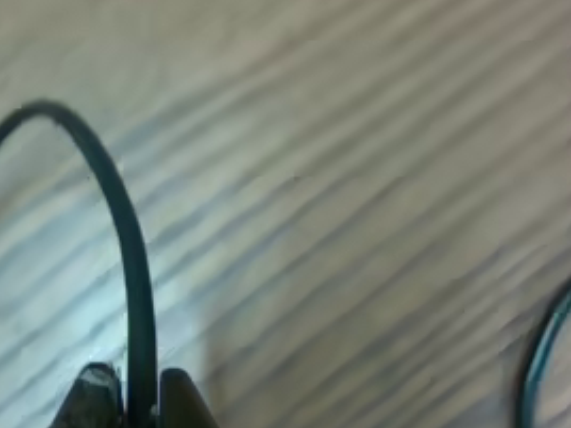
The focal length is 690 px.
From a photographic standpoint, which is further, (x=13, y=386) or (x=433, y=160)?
(x=433, y=160)

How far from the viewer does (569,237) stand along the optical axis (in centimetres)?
21.0

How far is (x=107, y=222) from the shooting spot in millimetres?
197

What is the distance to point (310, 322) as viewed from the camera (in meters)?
0.199

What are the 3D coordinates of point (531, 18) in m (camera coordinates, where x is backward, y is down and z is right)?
(-0.219, -0.059, 0.072)

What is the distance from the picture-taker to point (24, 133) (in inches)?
7.82

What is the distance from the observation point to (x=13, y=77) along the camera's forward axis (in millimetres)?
201

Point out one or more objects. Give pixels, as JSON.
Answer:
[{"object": "cord", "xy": [113, 194]}]

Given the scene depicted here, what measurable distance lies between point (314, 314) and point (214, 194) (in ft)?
0.142

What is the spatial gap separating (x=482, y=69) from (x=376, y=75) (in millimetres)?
31

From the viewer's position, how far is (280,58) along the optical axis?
210 millimetres

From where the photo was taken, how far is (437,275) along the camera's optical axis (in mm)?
204

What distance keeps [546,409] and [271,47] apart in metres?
0.124

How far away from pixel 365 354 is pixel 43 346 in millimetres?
89

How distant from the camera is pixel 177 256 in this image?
0.198m

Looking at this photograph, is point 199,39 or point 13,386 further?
point 199,39

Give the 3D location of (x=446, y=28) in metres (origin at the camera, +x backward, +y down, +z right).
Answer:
(-0.216, -0.056, 0.047)
